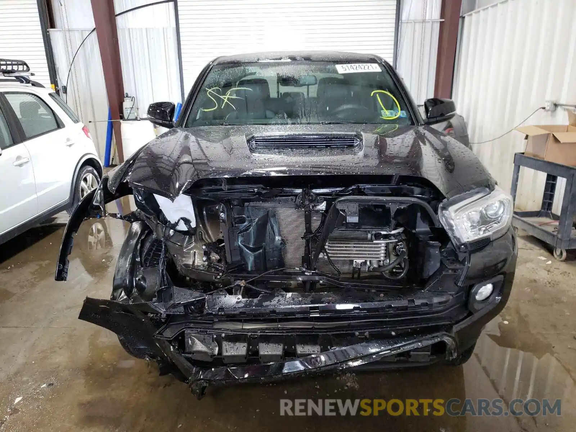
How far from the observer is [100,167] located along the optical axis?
15.4 feet

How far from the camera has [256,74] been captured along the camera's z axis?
8.80 ft

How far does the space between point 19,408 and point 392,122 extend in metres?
2.49

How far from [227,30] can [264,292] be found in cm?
610

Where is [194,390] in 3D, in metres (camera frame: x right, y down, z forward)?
(-0.36, 0.67, 1.54)

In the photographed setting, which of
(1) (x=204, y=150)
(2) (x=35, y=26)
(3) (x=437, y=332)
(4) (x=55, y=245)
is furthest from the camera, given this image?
(2) (x=35, y=26)

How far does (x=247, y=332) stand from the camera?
1.50 metres

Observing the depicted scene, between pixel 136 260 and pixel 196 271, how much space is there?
0.29 meters

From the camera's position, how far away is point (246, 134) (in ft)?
6.74

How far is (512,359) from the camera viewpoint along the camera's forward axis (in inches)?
86.4

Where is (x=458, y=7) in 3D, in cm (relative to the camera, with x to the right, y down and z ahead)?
(255, -313, 600)

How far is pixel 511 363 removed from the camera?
2168 millimetres

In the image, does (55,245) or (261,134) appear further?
(55,245)

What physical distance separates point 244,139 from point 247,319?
87 centimetres

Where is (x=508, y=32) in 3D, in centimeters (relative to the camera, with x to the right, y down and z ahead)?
(261, -217, 473)

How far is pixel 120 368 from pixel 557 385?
227 centimetres

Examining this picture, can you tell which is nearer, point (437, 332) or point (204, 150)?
point (437, 332)

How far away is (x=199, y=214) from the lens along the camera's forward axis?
1782mm

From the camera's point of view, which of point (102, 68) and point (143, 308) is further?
point (102, 68)

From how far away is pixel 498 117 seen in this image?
4.98 m

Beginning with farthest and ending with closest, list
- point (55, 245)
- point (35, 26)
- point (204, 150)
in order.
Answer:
point (35, 26) → point (55, 245) → point (204, 150)

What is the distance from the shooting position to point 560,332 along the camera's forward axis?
95.0 inches

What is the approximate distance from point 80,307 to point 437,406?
7.58ft
